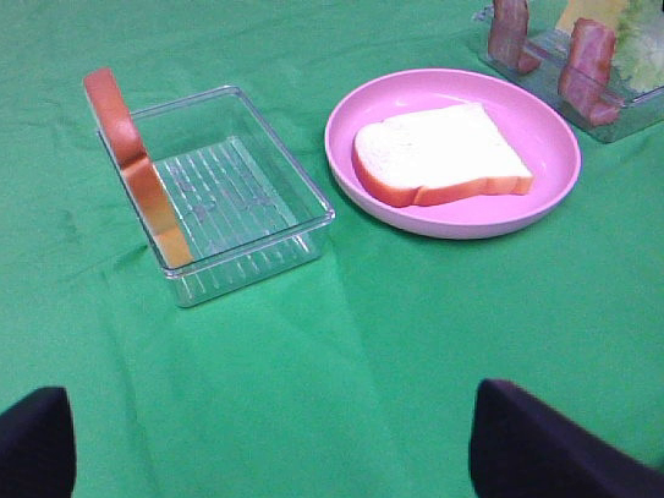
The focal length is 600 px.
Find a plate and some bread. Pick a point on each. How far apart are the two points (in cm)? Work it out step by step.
Plate: pixel (543, 140), depth ≈ 53.5 cm
Bread: pixel (426, 158), depth ≈ 51.1 cm
Difference in the image plane ≈ 11.1 cm
Depth difference = 53.5 - 51.1 = 2.4 cm
Total distance = √(difference in the image plane² + depth difference²) = √(11.1² + 2.4²) = 11.4 cm
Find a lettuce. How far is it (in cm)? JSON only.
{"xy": [637, 60], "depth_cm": 61.5}
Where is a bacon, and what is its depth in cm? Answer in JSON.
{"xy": [583, 78], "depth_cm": 54.4}
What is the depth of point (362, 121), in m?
0.57
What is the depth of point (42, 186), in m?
0.54
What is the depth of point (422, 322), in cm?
43.2
